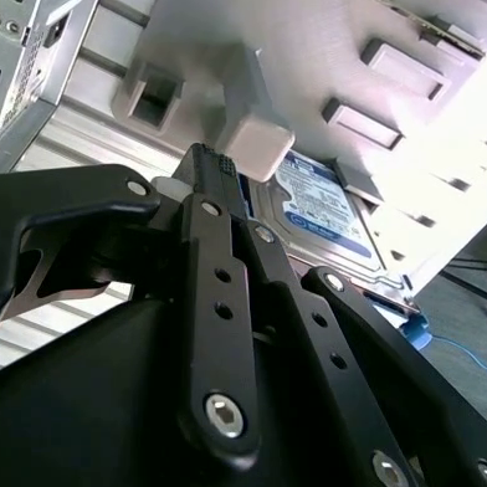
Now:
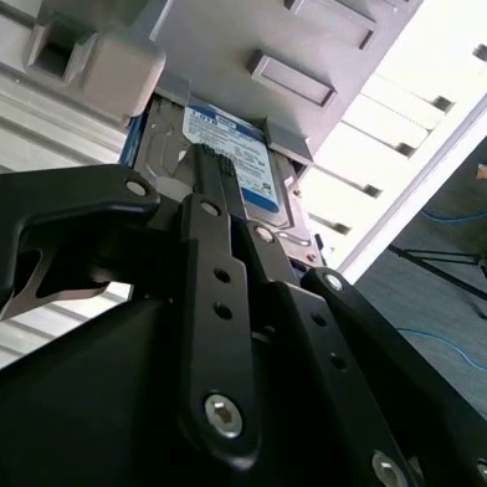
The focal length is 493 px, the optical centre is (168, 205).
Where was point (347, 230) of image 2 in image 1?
[401, 257]
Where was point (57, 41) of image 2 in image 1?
[153, 93]
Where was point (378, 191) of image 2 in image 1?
[432, 222]
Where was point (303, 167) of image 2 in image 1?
[375, 206]
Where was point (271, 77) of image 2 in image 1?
[345, 124]
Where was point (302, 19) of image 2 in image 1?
[377, 72]
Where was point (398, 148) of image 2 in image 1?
[453, 183]
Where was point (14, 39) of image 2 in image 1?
[104, 86]
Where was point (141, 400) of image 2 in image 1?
on the gripper
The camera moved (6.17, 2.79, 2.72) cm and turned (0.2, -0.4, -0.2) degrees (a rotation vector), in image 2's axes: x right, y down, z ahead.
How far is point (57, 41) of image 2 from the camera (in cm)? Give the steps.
Same point in image 1: (153, 93)
Lens distortion: small
Corrected for the turn = (153, 93) rotated by (-0.2, 0.4, 0.2) degrees = (157, 95)
Shift in x = 157 - 57 = 100 px
Pixels from centre = 157 - 168 = -11 px
Depth = (focal length × move right - pixels from centre × move ahead) / shift = (493 × 6.17 - (-11) × 2.72) / 100 = (3041.81 - (-29.92)) / 100 = 3071.73 / 100 = 30.7 cm
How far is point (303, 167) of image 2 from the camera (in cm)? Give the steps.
Same point in image 1: (375, 206)
Lens distortion: small
Corrected for the turn = (375, 206) rotated by (-0.2, 0.4, 0.2) degrees = (379, 208)
Shift in x = 379 - 303 = 76 px
Pixels from centre = 379 - 168 = 211 px
Depth = (focal length × move right - pixels from centre × move ahead) / shift = (493 × 6.17 - 211 × 2.72) / 76 = (3041.81 - 573.92) / 76 = 2467.89 / 76 = 32.5 cm
